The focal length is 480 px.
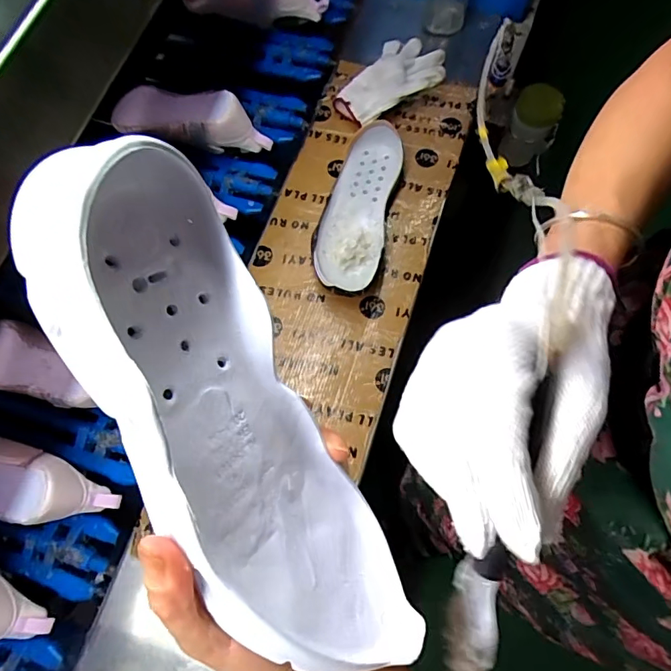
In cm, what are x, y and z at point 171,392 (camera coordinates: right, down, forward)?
(-6.7, 2.3, 19.6)

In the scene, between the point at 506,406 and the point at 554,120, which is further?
the point at 554,120

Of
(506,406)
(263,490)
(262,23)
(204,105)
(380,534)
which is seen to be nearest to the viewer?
(506,406)

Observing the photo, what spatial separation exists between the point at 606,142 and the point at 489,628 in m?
0.296

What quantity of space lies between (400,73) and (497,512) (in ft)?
2.204

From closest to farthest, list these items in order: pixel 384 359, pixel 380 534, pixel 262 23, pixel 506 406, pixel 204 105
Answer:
pixel 506 406 → pixel 380 534 → pixel 384 359 → pixel 204 105 → pixel 262 23

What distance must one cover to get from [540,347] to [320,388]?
1.360 ft

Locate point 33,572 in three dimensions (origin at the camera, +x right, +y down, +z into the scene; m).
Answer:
(-0.368, 0.288, 0.585)

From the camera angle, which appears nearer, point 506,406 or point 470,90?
point 506,406

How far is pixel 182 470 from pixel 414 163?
0.620 meters

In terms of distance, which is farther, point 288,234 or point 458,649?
point 288,234

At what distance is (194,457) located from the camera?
198 mm

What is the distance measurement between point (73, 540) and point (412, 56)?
0.806m

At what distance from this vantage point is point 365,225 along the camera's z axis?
25.61 inches

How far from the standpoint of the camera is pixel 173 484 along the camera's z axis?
0.179 meters

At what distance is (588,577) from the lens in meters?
0.338

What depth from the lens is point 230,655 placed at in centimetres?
20.0

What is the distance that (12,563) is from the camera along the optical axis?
0.591 metres

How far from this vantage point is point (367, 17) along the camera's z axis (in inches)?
29.25

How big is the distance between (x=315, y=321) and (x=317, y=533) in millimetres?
411

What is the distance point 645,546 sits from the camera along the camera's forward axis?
0.270 m

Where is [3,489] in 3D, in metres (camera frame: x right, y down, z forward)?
(-0.374, 0.173, 0.540)

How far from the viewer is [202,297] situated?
0.703ft
